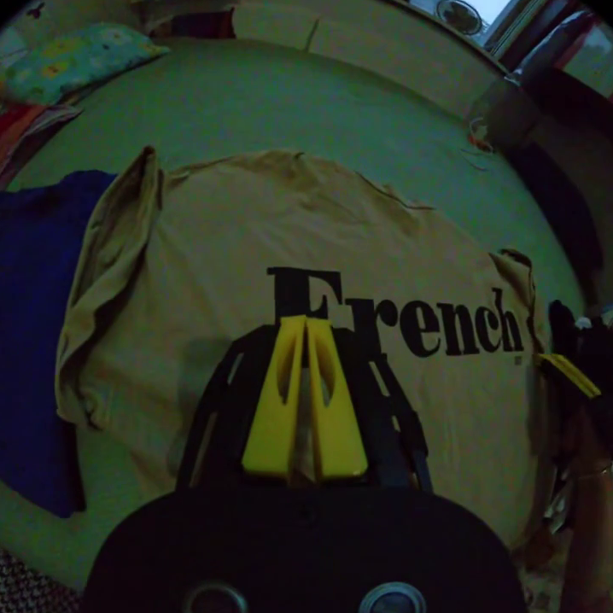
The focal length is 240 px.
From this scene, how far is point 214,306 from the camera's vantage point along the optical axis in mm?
207

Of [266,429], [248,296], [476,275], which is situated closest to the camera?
[266,429]

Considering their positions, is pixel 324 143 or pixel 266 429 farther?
pixel 324 143

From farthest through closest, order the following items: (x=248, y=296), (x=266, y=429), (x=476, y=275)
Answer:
(x=476, y=275) > (x=248, y=296) > (x=266, y=429)

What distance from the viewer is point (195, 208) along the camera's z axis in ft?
0.80

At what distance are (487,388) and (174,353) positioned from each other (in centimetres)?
37.3

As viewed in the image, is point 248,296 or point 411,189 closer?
point 248,296

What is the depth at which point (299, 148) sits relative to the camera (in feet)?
1.12

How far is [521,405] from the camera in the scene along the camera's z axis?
0.27m

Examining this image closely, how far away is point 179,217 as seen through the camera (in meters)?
0.23

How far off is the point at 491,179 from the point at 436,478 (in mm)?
911

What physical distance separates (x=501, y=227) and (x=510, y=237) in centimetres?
3.5

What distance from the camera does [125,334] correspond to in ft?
0.58

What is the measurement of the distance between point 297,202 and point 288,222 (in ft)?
0.12

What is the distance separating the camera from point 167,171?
0.847ft

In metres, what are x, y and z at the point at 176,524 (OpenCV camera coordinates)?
(-0.031, 0.049, 0.036)

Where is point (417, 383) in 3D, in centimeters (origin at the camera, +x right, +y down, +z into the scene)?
(12.1, 8.1, 23.3)

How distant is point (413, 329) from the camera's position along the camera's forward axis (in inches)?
10.19

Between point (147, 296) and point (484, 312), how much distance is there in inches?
16.97

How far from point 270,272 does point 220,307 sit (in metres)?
0.06

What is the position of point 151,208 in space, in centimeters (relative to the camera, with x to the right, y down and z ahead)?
(-17.2, -11.3, 22.7)

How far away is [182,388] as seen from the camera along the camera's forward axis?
0.568ft

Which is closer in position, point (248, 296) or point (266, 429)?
point (266, 429)
